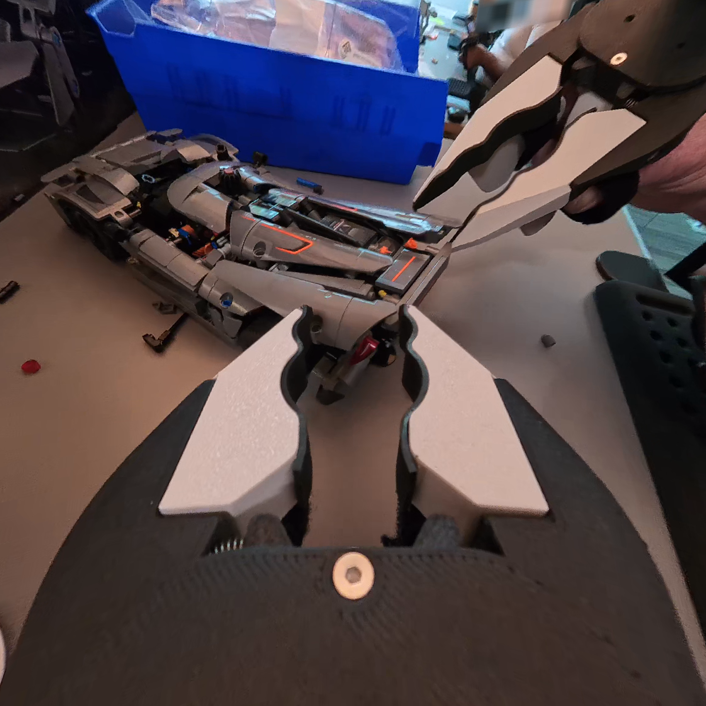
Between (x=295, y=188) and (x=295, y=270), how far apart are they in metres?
0.198

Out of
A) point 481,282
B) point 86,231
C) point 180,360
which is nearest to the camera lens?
point 180,360

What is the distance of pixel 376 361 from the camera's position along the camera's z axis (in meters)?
0.220

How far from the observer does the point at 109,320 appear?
0.227m

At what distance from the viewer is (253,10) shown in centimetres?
25.8

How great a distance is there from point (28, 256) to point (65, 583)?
29.1cm

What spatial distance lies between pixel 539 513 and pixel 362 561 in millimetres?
34

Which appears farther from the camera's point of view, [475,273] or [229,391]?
[475,273]

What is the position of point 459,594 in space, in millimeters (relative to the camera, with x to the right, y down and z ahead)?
(15, 34, 48)

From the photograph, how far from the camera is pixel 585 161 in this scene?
16.2cm

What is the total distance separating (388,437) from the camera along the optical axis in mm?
213

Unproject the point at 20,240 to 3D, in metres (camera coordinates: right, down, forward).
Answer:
(-0.249, -0.084, 0.250)

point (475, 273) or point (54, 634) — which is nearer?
point (54, 634)

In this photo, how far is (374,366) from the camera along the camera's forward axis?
23.9cm

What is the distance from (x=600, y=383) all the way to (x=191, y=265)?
0.308 m

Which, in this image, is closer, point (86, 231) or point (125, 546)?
point (125, 546)

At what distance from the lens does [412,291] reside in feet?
0.546

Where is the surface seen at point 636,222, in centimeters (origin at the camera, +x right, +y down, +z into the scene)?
(174.0, -80.0, 201.4)

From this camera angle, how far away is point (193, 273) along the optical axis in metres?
0.198

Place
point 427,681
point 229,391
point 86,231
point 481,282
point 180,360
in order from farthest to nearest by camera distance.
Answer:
point 481,282 > point 86,231 > point 180,360 > point 229,391 > point 427,681

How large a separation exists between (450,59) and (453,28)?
0.632 metres

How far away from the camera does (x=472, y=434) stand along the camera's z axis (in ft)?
0.252

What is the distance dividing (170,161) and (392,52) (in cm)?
21.8
